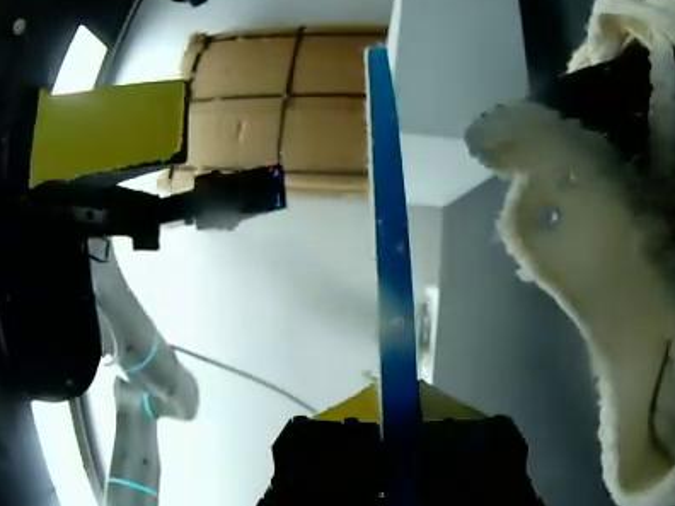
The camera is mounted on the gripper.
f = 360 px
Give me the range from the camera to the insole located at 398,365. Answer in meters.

About 0.079 m from the camera.

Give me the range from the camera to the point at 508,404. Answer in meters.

About 0.312 m from the camera.

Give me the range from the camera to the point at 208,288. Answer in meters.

About 1.577 m from the camera.

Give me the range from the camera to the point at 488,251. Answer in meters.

About 0.416 m from the camera.

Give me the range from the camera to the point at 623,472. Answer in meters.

About 0.091 m from the camera.

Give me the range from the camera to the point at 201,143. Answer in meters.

About 1.489 m from the camera.

